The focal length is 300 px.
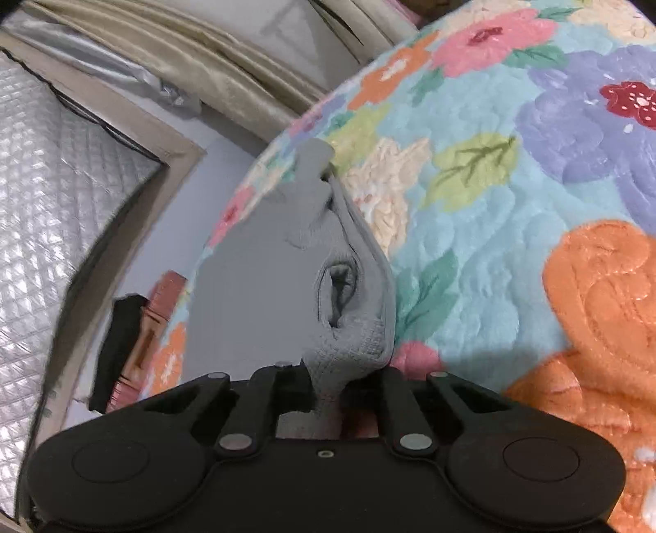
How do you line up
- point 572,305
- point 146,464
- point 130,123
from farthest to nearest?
point 130,123 → point 572,305 → point 146,464

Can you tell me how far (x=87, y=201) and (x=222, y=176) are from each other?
1.837 ft

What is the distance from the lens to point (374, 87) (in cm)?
36.4

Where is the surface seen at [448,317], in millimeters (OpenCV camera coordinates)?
(52, 13, 121)

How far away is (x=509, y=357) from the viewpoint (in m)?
0.091

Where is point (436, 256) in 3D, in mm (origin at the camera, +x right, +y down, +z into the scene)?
(54, -15, 142)

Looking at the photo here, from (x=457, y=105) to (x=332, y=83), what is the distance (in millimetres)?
1136

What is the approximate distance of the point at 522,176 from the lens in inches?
4.58

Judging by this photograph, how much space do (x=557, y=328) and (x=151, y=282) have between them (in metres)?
1.043

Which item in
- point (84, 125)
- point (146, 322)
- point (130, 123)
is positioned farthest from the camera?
point (130, 123)

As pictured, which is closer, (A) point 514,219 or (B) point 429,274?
(A) point 514,219

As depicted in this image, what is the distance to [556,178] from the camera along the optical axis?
0.100m

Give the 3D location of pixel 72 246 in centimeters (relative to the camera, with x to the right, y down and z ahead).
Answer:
(-71.2, -11.4, 64.3)

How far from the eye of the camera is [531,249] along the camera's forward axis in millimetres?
99

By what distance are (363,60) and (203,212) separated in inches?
31.39

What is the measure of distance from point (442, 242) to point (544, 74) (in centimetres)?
14.4

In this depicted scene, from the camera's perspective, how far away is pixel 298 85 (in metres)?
0.995

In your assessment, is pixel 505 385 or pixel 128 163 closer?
pixel 505 385

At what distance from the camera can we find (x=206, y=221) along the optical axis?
3.479 feet

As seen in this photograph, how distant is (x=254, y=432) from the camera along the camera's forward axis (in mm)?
61

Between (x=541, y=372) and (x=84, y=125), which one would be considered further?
(x=84, y=125)

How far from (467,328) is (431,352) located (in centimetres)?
1.9

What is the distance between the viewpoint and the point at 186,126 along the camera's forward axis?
1043 millimetres
